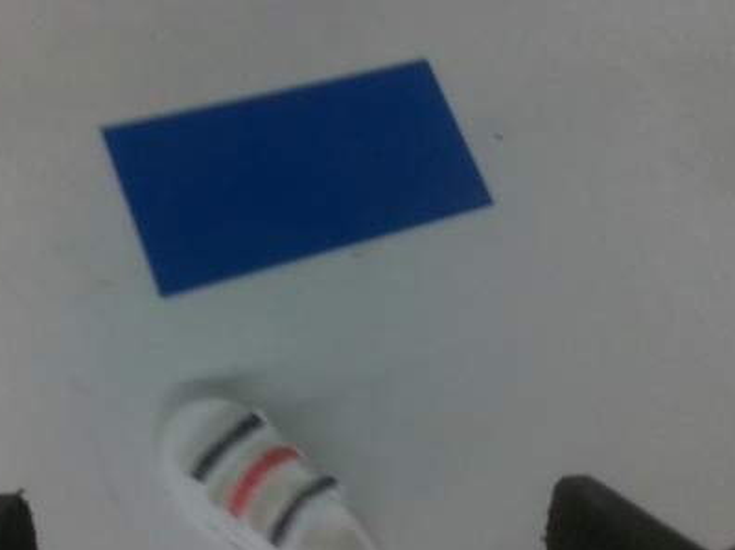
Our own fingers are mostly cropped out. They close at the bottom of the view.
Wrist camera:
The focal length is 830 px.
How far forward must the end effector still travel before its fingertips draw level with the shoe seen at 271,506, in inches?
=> 7.7
